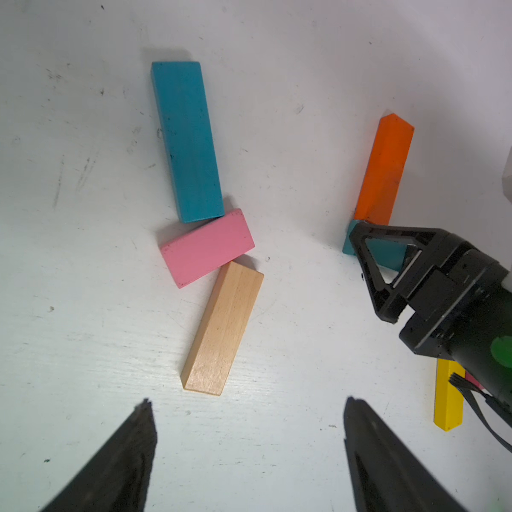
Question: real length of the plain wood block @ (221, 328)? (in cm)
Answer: about 8.9 centimeters

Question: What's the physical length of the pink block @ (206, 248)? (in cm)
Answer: about 5.8 centimeters

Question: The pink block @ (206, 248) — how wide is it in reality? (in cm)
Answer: about 2.8 centimeters

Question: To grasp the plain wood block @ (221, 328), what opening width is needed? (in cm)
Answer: about 3.2 centimeters

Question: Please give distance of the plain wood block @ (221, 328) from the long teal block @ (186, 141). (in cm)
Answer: about 11.8 centimeters

